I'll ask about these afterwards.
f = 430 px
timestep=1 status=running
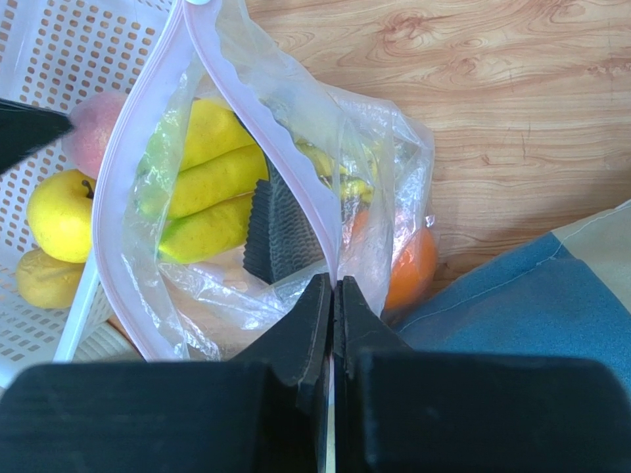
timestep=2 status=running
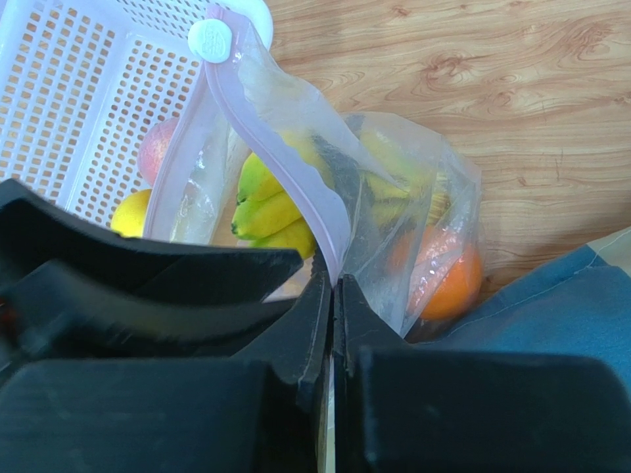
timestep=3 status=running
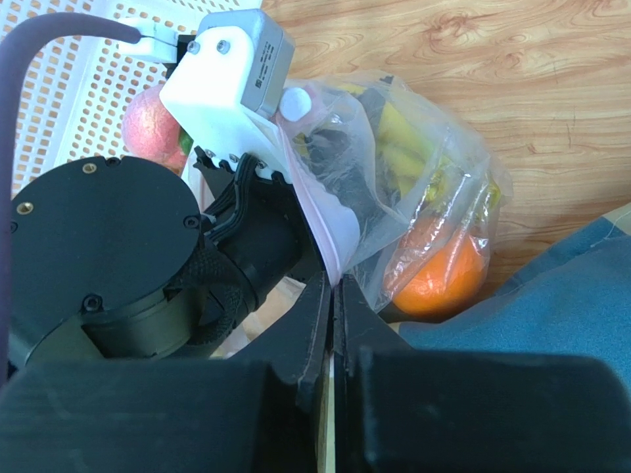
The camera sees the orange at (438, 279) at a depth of 298 mm.
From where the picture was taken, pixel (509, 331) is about 235 mm away.
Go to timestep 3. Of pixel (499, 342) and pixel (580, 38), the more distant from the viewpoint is pixel (580, 38).
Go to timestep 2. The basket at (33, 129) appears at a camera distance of 447 mm.
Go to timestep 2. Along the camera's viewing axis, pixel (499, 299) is 310 mm out.
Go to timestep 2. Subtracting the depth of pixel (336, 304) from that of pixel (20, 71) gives 303 mm.
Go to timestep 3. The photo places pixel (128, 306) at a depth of 130 mm.
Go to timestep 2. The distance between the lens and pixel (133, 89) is 476 mm.
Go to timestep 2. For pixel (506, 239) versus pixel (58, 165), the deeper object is pixel (58, 165).
